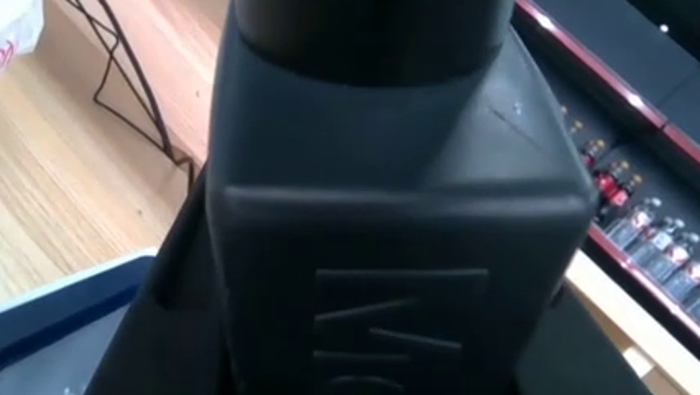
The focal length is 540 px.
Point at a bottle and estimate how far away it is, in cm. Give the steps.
Position in the image: (623, 232)
Opposite edges: (613, 240), (660, 199)
Span in pixels = sqrt((660 - 613)**2 + (240 - 199)**2) = 62 px
Physical span ~ 19.3 cm
Distance from the camera = focal length * physical span / span in pixels = 540 * 19.3 / 62 = 168.1 cm
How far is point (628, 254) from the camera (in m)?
1.56
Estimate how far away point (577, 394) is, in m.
0.07
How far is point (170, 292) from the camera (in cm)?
7.8
